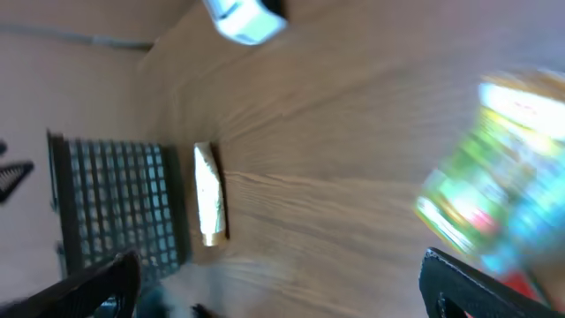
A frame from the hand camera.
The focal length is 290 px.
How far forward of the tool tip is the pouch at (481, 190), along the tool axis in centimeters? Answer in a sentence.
Along where the gripper points, the separation between its tips and the pouch at (481, 190) is 9.6 centimeters.

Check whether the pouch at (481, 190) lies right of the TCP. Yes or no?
Yes.

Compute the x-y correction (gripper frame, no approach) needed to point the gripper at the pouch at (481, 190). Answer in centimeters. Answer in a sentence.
In the end effector's frame, pointing the fingers straight at the pouch at (481, 190) calls for a shift of 13.7 centimeters right and 3.0 centimeters down.

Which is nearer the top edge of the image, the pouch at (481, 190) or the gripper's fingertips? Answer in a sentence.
The pouch at (481, 190) is nearer the top of the image than the gripper's fingertips.

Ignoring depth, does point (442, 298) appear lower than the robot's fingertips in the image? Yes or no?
Yes.

